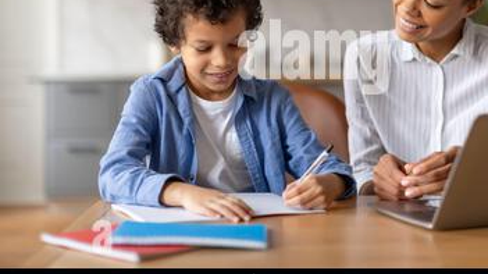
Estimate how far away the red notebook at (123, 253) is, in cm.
95.7
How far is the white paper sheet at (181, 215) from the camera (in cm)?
119.0
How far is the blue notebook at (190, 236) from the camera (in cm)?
96.9
